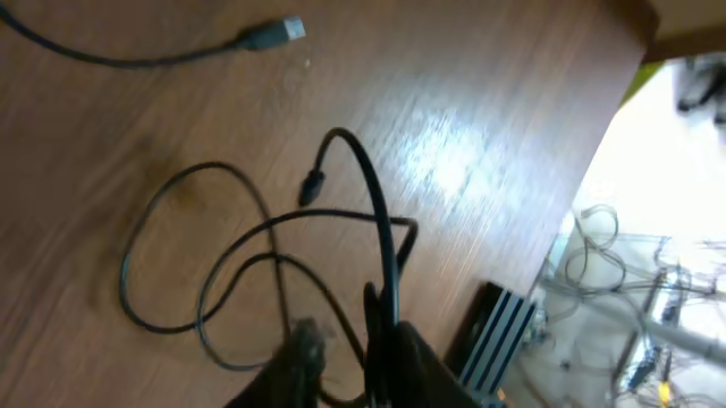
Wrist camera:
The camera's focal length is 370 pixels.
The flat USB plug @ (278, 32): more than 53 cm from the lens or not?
Nope.
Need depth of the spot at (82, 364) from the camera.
24.2 cm.
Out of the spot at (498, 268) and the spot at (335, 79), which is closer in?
The spot at (335, 79).
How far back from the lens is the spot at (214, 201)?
25.9 cm.
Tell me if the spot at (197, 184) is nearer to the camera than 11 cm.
Nope.
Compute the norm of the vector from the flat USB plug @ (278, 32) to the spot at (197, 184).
12.0 cm.
